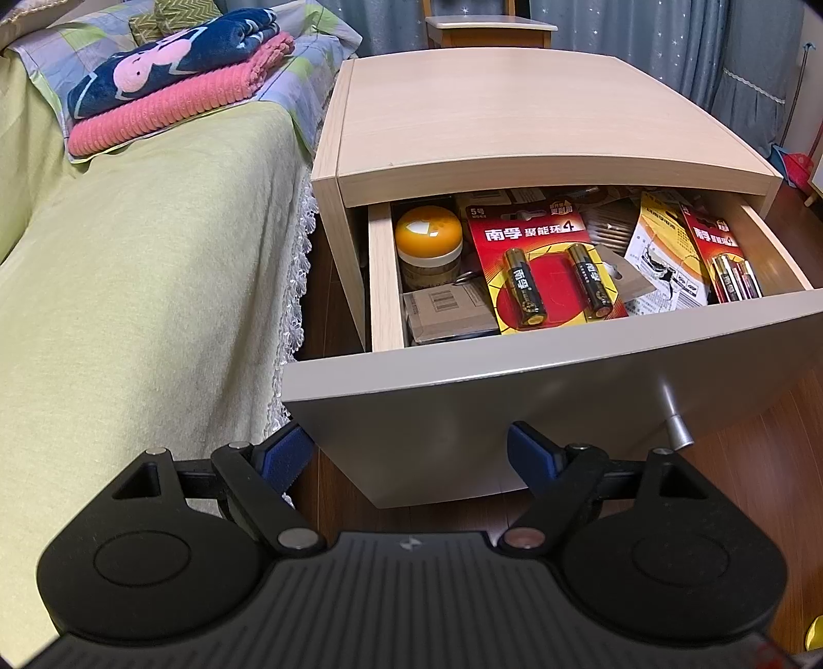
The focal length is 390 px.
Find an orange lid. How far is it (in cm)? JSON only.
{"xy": [430, 231], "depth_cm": 22.9}
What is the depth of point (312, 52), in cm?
84.6
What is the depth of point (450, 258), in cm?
23.2
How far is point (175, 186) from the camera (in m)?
0.368
